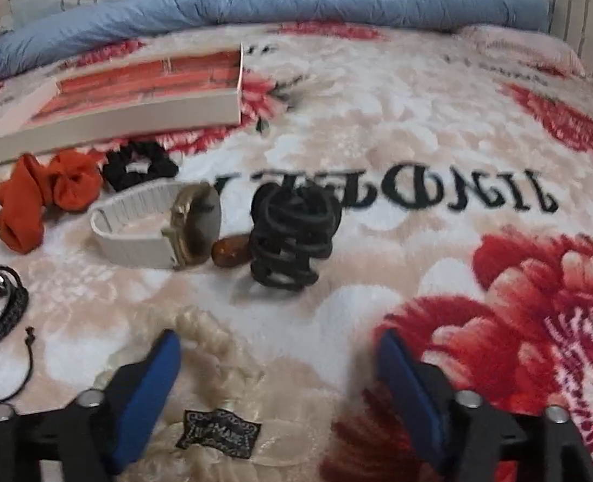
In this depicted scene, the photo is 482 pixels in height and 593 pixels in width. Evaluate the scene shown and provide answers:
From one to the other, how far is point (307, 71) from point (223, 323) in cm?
39.0

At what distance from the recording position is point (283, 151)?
26.3 cm

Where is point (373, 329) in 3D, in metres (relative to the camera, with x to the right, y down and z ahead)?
(0.033, 0.038, 0.137)

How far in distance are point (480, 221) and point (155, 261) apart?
0.195 m

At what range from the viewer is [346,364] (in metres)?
0.124

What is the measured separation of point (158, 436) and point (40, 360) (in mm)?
76

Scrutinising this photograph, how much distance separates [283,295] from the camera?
0.509 feet

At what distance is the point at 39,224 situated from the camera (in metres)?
0.170

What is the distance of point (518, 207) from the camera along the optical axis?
205 mm

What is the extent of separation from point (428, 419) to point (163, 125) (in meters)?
0.307

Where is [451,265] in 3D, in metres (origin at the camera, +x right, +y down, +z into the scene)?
(0.083, 0.013, 0.166)

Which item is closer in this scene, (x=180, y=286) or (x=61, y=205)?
(x=180, y=286)

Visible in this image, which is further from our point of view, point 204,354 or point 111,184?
point 111,184

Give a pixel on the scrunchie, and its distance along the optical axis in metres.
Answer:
[201,429], 0.091 metres

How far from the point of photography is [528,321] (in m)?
0.130

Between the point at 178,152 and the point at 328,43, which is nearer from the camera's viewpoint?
the point at 178,152

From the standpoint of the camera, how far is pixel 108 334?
0.130 meters

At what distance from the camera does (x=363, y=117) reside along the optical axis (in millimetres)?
307
